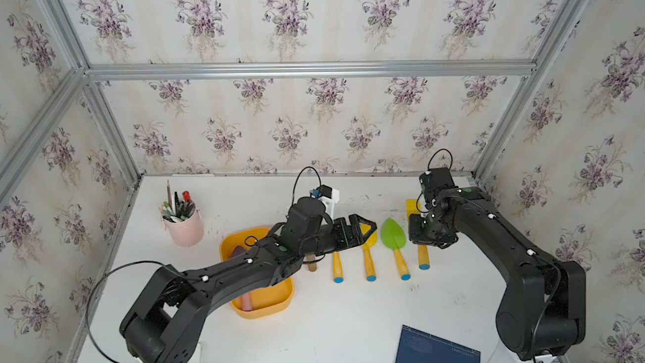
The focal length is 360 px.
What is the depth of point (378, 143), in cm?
118.8
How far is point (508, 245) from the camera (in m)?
0.543
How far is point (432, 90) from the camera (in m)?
1.053
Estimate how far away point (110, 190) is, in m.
1.128
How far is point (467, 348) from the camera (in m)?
0.860
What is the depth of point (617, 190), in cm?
78.7
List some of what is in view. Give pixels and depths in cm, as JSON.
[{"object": "pink pen cup", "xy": [180, 217], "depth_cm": 95.6}]
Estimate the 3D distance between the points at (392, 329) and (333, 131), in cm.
61.4
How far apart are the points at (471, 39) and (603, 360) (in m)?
0.822
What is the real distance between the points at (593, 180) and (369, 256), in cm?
55.3
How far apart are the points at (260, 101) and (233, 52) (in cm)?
16.1
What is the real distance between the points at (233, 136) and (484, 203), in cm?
77.5
